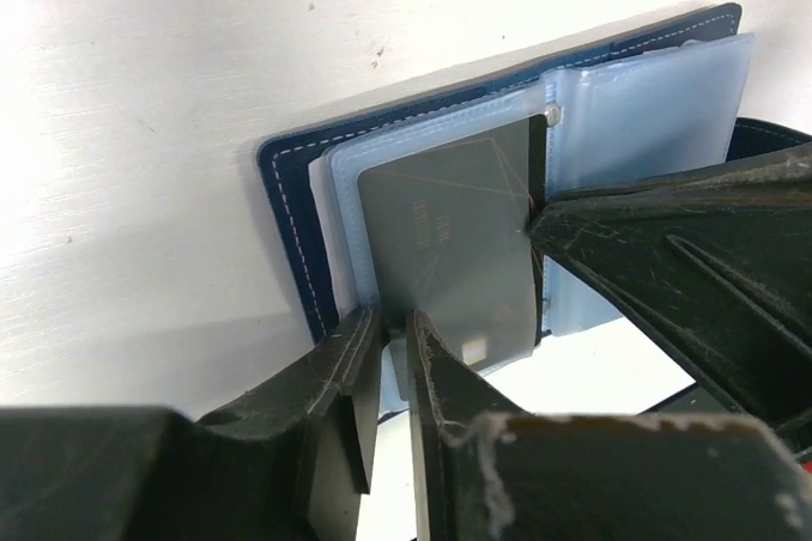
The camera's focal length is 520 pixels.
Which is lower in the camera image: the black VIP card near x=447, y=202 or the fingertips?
the fingertips
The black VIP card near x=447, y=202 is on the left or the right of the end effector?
right
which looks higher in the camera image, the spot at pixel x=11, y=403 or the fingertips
the fingertips
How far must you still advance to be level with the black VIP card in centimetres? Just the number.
2.1
